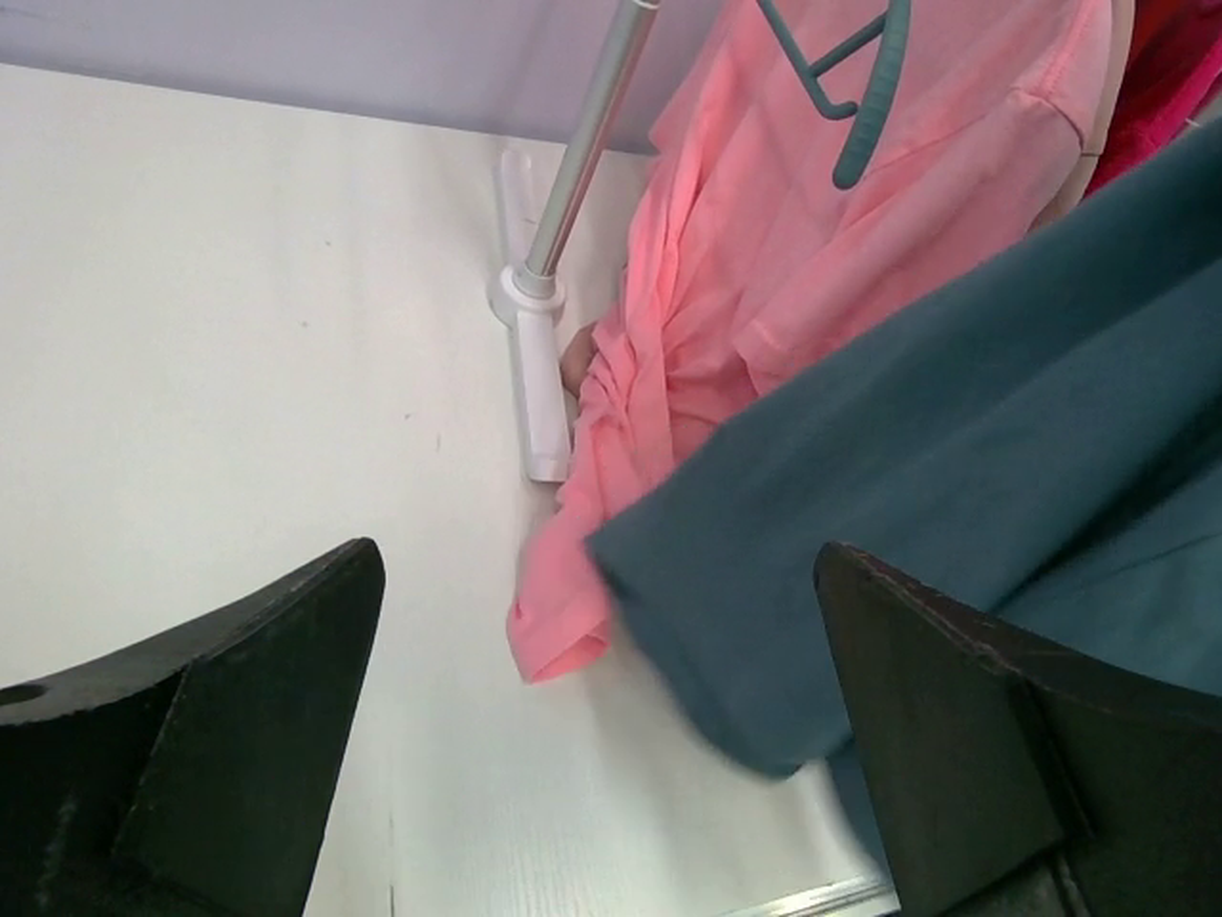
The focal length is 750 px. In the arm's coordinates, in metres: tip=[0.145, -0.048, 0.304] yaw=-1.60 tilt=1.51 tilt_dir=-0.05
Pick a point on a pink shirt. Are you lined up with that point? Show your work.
Pink shirt: at (760, 266)
Where the gripper would land if lowered vertically: (438, 834)
Error right in the image: about 0.153 m
Error up in the image: about 0.340 m
Image right, in the arm's axes = (cos(yaw), sin(yaw)) = (cos(-1.60), sin(-1.60)) = (-0.029, -1.000)
Image up, in the arm's axes = (-sin(yaw), cos(yaw)) = (1.000, -0.029)
Move = error right * image right + error up * image up = 0.153 * (-0.029, -1.000) + 0.340 * (1.000, -0.029) = (0.336, -0.163) m
Goal = tip + move = (0.145, -0.048) + (0.336, -0.163) = (0.481, -0.211) m
Length of the move = sqrt(0.336^2 + (-0.163)^2) = 0.373 m
Lined up (within 0.02 m)? 0.373 >= 0.02, so no
